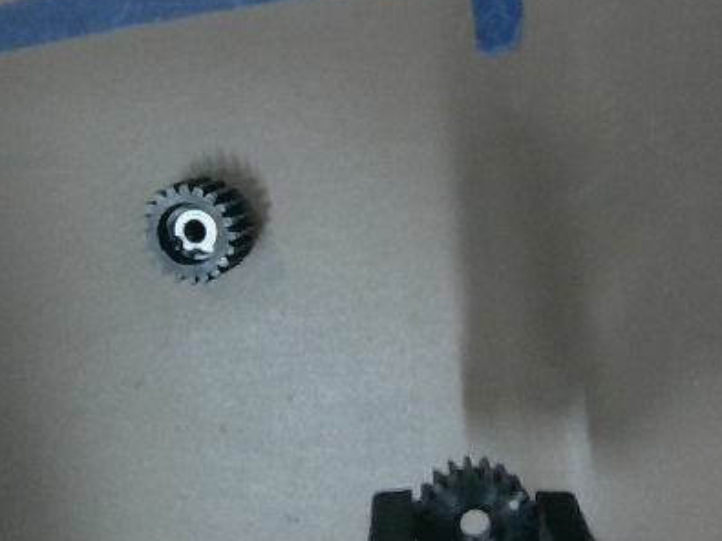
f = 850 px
Operator: Ranking pixel x=350, y=68 and pixel x=61, y=370 by distance from the camera, which comes out farther?
Robot: Looking at pixel x=350, y=68 and pixel x=61, y=370, the one further back is pixel x=61, y=370.
Operator: How far does the camera sit from pixel x=583, y=200?
Robot: From the lens, pixel x=583, y=200 is about 6.7 inches away.
Operator: Which one is deeper in the image, pixel x=348, y=4 or pixel x=90, y=297?
Robot: As for pixel x=90, y=297 and pixel x=348, y=4, the farther away is pixel x=90, y=297.
Operator: So how far away from us is pixel x=474, y=419 in this picture?
Robot: In this image, the depth of pixel x=474, y=419 is roughly 7.3 inches.
Operator: What distance is there between pixel x=583, y=200 and pixel x=474, y=419?
Robot: From pixel x=583, y=200 to pixel x=474, y=419 it is 2.1 inches.
Operator: Is pixel x=520, y=366 less than 3 inches from the camera?
Robot: No.
